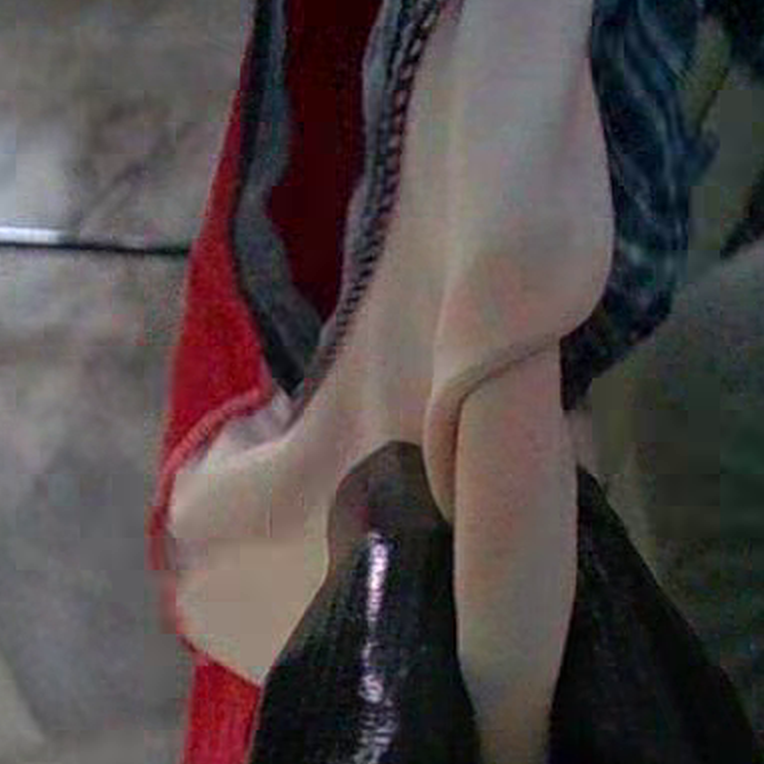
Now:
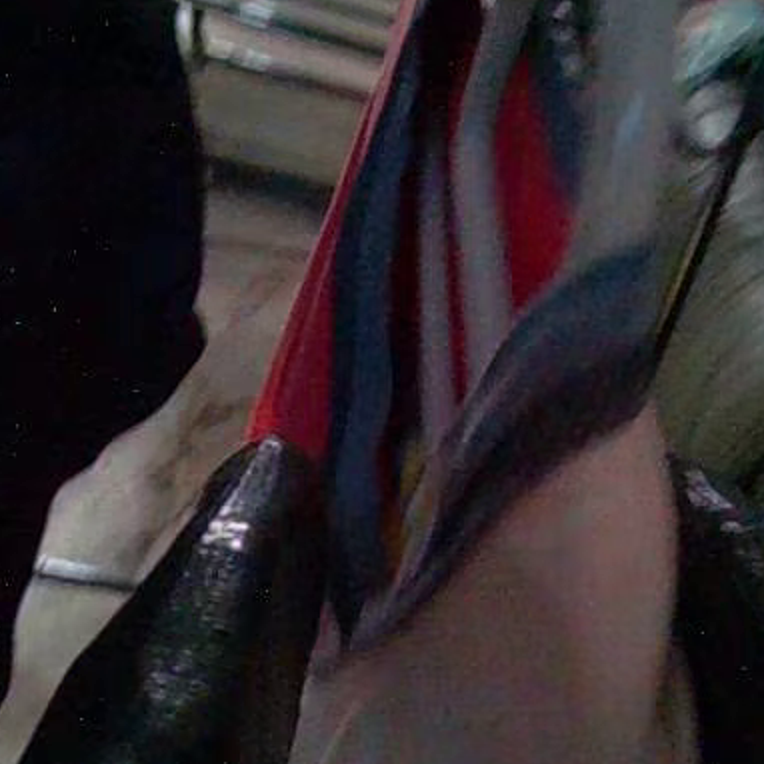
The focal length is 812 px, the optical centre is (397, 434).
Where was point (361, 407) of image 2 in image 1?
moved
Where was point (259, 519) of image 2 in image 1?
on the gripper
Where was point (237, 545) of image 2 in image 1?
on the gripper
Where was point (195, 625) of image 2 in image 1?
on the gripper
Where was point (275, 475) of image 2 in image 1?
on the gripper
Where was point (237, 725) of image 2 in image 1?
on the gripper
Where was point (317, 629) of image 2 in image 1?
on the gripper
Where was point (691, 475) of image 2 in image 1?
on the gripper
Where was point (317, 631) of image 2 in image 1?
on the gripper
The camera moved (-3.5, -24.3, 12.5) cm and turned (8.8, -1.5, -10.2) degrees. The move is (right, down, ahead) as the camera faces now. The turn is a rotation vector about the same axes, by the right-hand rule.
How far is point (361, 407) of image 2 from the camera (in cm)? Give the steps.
Same point in image 1: it moved, so can't triangulate
Depth ≈ 9.7 cm
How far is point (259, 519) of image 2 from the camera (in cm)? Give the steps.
Same point in image 1: it moves with the camera, so can't triangulate
Depth ≈ 7.5 cm
